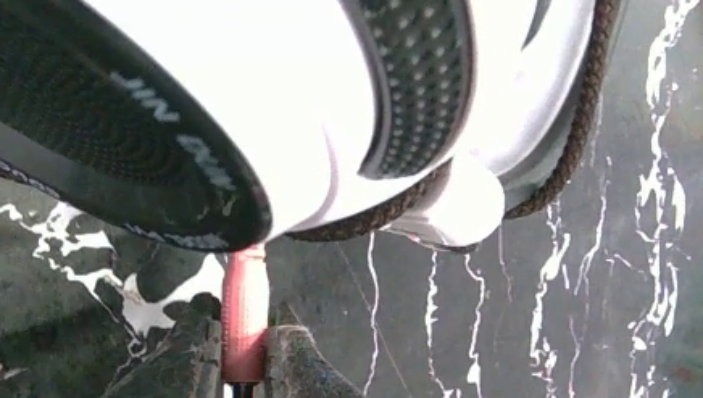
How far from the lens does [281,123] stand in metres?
0.065

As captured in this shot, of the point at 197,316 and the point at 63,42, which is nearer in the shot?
the point at 63,42

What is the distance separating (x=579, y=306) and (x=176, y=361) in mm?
230

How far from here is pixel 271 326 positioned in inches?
4.91

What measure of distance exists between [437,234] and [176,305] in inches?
2.41

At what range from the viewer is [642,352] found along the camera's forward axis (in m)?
0.353

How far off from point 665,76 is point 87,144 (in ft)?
0.980

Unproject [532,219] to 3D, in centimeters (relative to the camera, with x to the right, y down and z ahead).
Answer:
(6.4, 0.8, 26.2)

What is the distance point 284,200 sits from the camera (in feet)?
0.247

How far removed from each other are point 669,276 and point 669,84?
0.313 ft

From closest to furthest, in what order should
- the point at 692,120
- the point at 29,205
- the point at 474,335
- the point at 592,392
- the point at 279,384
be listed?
the point at 279,384 < the point at 29,205 < the point at 474,335 < the point at 592,392 < the point at 692,120

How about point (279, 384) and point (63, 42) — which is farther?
point (279, 384)

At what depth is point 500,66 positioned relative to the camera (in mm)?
74

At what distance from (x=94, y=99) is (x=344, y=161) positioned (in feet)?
0.088

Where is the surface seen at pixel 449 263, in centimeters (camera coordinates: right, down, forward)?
(3.0, 2.1, 22.9)

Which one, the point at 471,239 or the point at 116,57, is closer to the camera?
the point at 116,57

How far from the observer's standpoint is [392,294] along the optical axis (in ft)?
0.689

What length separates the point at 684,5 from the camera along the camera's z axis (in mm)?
334

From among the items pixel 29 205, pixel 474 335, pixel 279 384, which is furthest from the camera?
pixel 474 335

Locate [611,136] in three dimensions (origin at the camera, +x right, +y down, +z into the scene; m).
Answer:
(0.104, -0.025, 0.299)

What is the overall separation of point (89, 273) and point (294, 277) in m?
0.058

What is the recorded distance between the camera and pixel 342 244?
192mm

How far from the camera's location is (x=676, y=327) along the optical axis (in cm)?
37.9
